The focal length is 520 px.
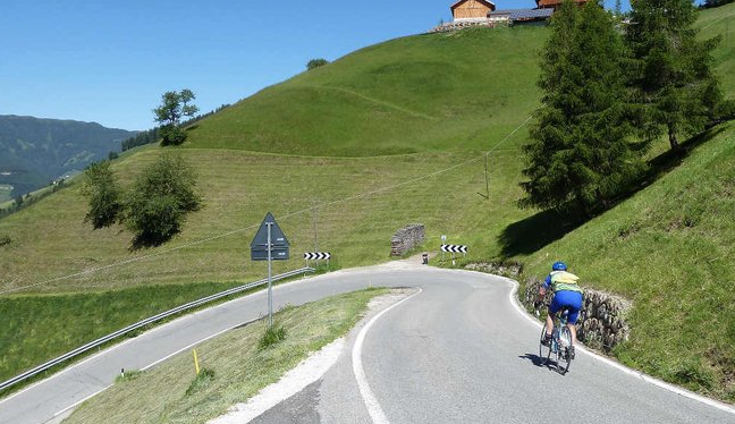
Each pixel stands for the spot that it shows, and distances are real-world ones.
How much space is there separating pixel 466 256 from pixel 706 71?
2012cm

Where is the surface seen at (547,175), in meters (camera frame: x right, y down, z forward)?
(10.71, -2.19, 30.57)

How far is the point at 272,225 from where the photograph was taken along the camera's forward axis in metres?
14.3

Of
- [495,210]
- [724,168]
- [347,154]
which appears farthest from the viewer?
[347,154]

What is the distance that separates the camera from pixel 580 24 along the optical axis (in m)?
32.1

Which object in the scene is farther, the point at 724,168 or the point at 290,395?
the point at 724,168

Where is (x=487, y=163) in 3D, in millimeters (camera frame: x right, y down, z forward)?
(14657, -5898, 63018)

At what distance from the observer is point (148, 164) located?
72690mm

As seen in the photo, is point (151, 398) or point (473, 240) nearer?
point (151, 398)

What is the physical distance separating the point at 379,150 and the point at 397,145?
118 inches

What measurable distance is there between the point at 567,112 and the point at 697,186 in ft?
58.0

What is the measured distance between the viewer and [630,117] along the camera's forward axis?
3076 cm

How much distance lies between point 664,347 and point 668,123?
23550mm

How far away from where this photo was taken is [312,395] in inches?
300

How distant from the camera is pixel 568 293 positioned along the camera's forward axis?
9.24 meters

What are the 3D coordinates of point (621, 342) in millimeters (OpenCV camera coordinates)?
(5120, 2644, 10375)

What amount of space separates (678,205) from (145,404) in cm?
1589

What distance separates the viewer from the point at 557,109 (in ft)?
102

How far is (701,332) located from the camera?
8.76 metres

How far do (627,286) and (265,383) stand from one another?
859 centimetres

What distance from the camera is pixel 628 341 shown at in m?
10.2

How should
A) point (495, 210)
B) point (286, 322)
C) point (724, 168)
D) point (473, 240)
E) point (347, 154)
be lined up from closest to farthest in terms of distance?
point (724, 168), point (286, 322), point (473, 240), point (495, 210), point (347, 154)

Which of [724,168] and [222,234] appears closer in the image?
[724,168]
